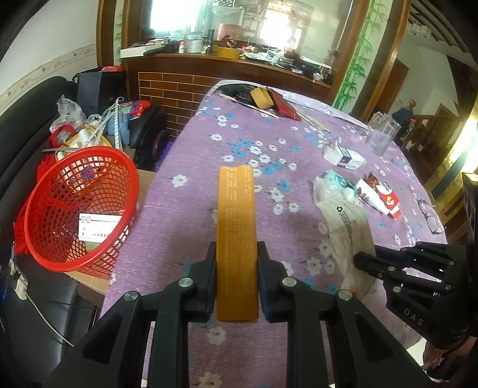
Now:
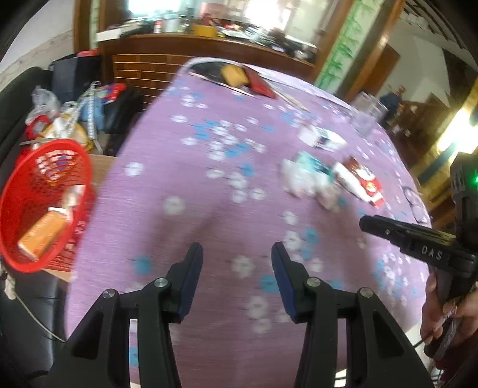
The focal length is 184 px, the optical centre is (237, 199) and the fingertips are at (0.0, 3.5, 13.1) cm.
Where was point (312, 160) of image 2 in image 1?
[338, 177]
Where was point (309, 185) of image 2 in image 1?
[338, 199]
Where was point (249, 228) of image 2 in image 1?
[288, 237]
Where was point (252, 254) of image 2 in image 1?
[291, 260]
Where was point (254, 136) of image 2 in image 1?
[285, 156]
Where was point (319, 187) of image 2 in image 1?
[347, 202]
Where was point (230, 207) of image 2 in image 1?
[271, 218]
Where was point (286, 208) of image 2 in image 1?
[319, 220]
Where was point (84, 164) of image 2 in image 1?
[130, 172]
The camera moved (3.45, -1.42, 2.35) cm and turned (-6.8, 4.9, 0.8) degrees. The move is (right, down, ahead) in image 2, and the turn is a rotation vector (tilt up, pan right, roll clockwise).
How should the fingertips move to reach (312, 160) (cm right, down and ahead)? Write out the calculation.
In image 1: (338, 177)
Lens distortion: too large to triangulate
Depth by eye ~ 30.2 cm
Right of the camera ~ 13.2 cm
Down from the camera ~ -7.0 cm
Offset = (right, down, depth) - fingertips = (13.2, -7.0, 30.2) - (0.0, 3.5, 13.1) = (13.2, -10.5, 17.1) cm
Between the fingers? no
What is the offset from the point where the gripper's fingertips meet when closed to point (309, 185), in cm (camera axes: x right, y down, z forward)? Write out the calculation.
In image 1: (338, 199)
Lens distortion: too large to triangulate
Depth by eye ~ 24.8 cm
Right of the camera ~ 10.2 cm
Down from the camera ~ -2.0 cm
Offset = (right, down, depth) - fingertips = (10.2, -2.0, 24.8) - (0.0, 3.5, 13.1) = (10.2, -5.5, 11.7) cm
Between the fingers? no
